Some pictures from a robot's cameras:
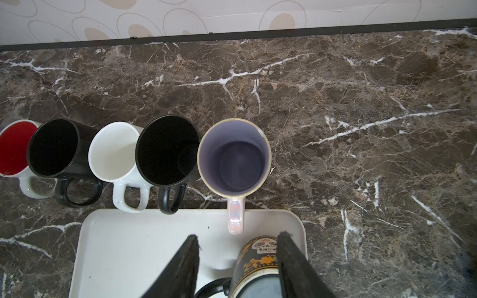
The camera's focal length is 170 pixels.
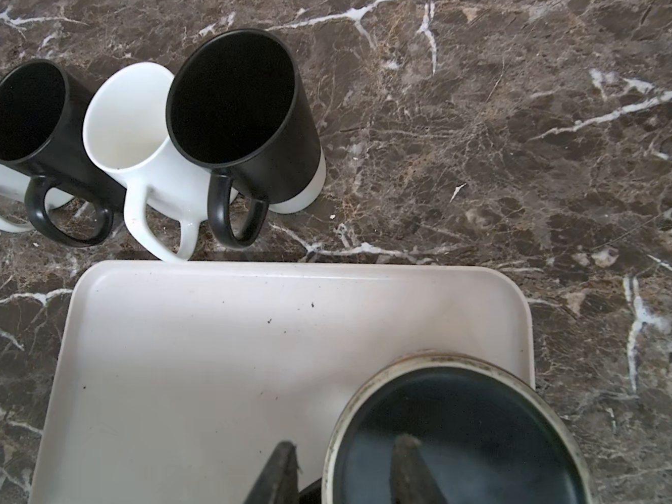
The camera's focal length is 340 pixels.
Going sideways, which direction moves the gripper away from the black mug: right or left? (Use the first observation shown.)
right

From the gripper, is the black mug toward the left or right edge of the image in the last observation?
left

